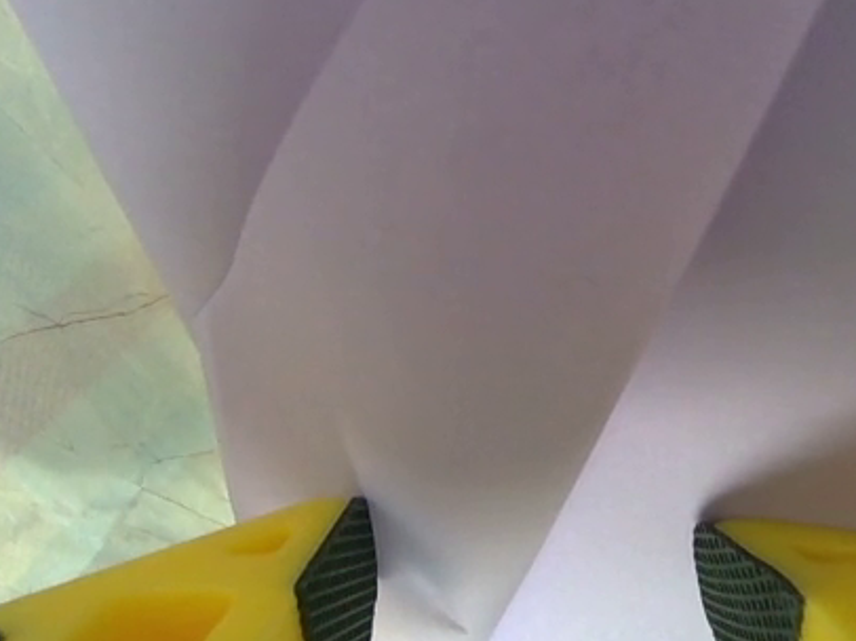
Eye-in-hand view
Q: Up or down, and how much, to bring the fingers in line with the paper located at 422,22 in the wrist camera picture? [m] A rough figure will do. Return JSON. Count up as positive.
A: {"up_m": 0.06}
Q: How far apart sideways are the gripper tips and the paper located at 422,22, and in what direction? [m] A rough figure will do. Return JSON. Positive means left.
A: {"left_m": 0.01}
